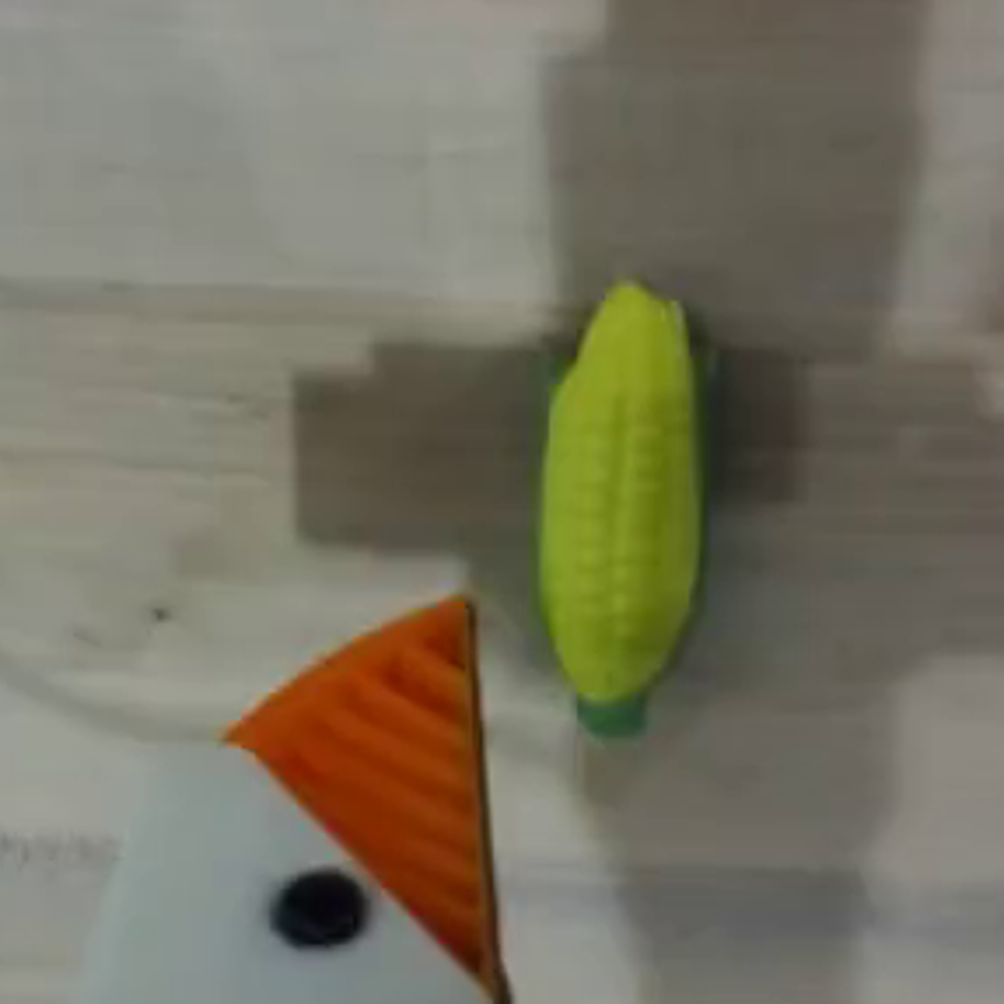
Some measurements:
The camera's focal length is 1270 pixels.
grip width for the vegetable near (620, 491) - 33 mm.
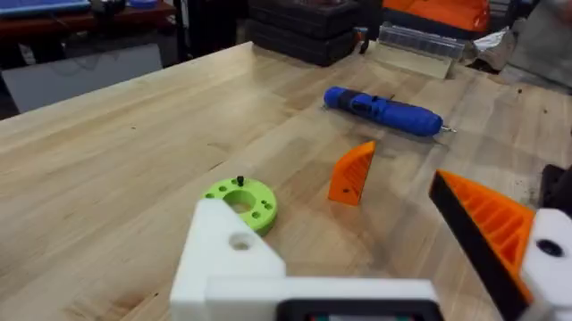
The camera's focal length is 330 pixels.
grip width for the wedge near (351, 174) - 39 mm.
